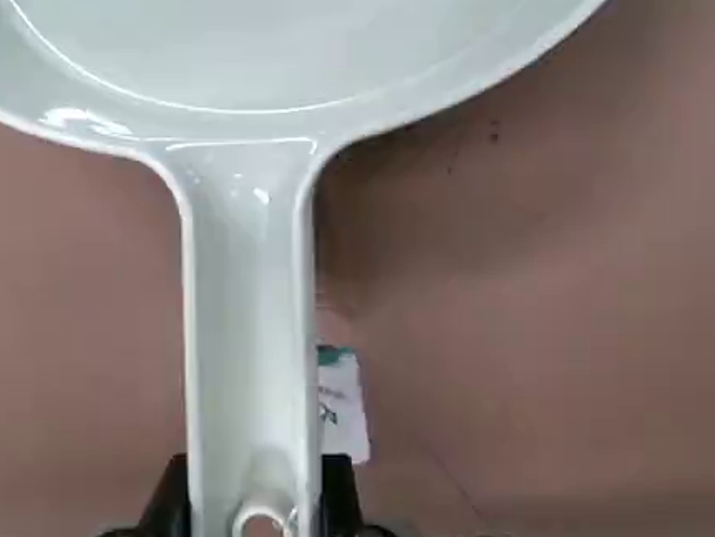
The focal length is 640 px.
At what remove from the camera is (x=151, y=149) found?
5.68 inches

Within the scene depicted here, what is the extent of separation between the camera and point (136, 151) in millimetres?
140

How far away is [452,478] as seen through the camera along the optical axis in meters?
0.245

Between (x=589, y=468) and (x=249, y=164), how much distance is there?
0.577 ft

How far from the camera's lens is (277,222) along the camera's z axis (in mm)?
141

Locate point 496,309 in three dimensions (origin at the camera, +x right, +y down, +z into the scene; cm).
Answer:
(4.8, 1.4, 23.1)

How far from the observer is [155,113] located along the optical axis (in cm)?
17.4

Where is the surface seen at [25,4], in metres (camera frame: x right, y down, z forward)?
(-0.099, -0.079, 0.181)

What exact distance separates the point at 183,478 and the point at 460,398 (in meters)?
0.129

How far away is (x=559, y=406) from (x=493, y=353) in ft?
0.103

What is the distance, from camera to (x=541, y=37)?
5.41 inches

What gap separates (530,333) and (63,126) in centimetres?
16.6

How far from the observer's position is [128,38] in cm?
18.3

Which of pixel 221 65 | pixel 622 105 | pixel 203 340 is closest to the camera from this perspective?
pixel 203 340

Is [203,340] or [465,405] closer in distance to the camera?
[203,340]

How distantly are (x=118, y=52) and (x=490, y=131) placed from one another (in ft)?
0.397

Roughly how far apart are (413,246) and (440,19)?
7.7cm

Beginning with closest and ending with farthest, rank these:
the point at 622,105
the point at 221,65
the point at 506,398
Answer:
the point at 221,65
the point at 622,105
the point at 506,398

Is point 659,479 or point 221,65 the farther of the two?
point 659,479

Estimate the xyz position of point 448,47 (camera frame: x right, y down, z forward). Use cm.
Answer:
(2.5, -6.2, 18.1)

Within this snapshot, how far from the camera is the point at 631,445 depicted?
9.50 inches

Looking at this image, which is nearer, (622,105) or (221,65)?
(221,65)

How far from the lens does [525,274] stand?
0.228 metres
